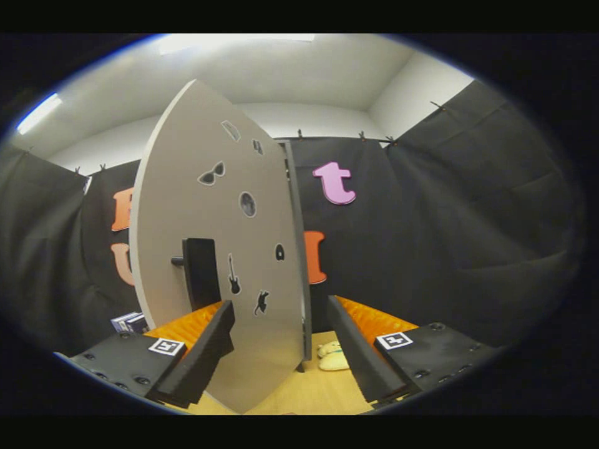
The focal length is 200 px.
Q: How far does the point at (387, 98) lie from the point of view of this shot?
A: Around 1.96 m.
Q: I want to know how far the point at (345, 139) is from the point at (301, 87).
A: 1.50 m
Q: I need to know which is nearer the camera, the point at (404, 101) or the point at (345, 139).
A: That's the point at (345, 139).
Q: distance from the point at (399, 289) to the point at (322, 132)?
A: About 2.04 m apart.
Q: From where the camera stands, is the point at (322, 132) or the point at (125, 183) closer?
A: The point at (125, 183) sits closer.
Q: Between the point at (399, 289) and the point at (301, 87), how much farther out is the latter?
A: About 0.97 m further away.
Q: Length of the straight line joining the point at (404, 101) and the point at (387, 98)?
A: Roughly 0.36 m.
